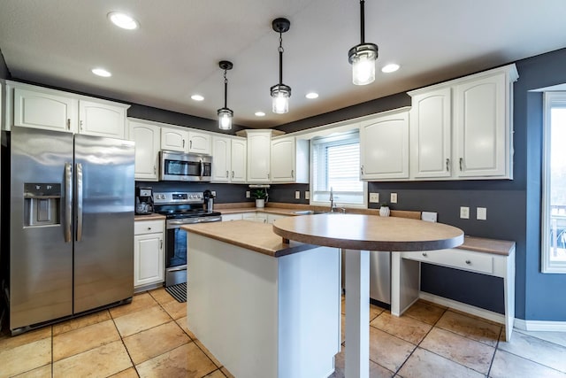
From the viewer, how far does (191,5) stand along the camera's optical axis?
65.2 inches

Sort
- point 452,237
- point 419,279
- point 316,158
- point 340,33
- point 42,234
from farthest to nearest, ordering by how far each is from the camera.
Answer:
1. point 316,158
2. point 419,279
3. point 42,234
4. point 340,33
5. point 452,237

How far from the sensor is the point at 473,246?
216 cm

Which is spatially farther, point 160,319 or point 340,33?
point 160,319

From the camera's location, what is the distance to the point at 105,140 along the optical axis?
8.64 ft

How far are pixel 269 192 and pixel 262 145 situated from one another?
1.00 meters

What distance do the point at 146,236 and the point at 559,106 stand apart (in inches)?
175

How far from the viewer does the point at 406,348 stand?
2.04m

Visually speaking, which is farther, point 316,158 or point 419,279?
point 316,158

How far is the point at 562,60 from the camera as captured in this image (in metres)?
2.14

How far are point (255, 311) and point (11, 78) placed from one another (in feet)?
11.4

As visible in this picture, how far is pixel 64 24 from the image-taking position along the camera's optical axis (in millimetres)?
1832

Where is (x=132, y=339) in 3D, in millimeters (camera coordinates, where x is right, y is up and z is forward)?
(-1265, -1262, 2146)

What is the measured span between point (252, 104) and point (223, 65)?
1.15 meters

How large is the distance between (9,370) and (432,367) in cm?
296

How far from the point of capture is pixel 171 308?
2.70 m

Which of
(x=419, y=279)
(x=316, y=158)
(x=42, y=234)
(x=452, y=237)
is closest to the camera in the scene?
(x=452, y=237)

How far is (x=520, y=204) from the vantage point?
7.56 ft

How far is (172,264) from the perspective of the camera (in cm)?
330

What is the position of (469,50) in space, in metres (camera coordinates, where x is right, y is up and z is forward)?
(1.57, 1.17, 2.16)

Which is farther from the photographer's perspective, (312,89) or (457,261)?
(312,89)

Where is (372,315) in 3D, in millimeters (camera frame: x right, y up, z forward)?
(900, -1268, 2564)

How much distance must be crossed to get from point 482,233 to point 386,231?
6.69 feet
